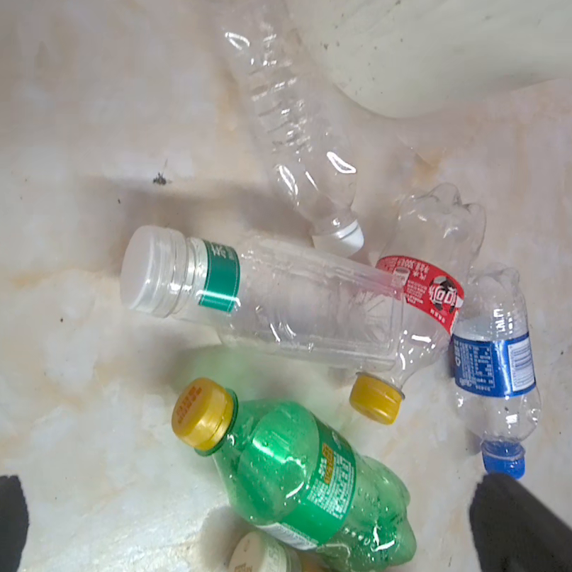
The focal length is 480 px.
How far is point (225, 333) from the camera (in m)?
0.248
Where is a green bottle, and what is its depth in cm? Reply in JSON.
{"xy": [310, 492], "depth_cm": 23.4}
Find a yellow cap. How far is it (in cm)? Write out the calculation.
Pixel: (202, 415)
Endpoints: (177, 400), (227, 427)
Size in pixels = √((227 − 177)² + (427 − 400)²) = 57 px
Actual size ≈ 2.9 cm
Distance = focal length × actual size ÷ size in pixels = 480 × 2.9 ÷ 57 = 24.4 cm
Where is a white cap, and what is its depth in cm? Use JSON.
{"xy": [259, 563], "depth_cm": 25.4}
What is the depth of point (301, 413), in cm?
25.3
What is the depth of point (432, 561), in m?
0.367
